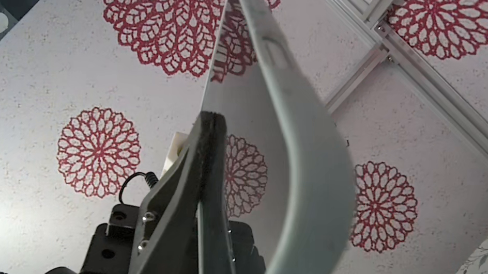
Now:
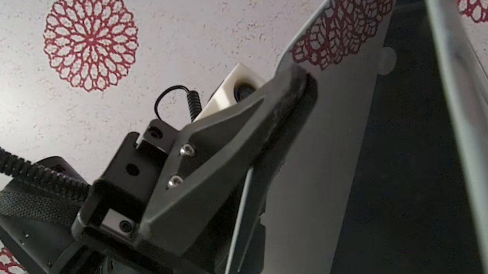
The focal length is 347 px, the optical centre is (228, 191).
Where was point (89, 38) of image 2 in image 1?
[96, 151]
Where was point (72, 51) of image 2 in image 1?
[83, 165]
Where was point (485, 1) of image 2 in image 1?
[444, 41]
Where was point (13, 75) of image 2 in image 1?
[34, 198]
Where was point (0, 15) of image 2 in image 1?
[18, 149]
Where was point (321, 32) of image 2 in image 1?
moved
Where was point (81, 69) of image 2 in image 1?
[93, 179]
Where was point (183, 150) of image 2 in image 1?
moved
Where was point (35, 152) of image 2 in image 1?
[60, 263]
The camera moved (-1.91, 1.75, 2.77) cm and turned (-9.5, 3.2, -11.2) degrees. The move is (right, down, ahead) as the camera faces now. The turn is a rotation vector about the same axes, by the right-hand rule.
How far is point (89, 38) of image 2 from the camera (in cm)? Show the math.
Same point in image 1: (96, 151)
Lens distortion: small, but non-square pixels can throw off triangulation
Depth by eye ≈ 63.0 cm
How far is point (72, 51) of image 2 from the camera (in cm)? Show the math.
Same point in image 1: (83, 165)
Lens distortion: small, but non-square pixels can throw off triangulation
Depth by eye ≈ 63.1 cm
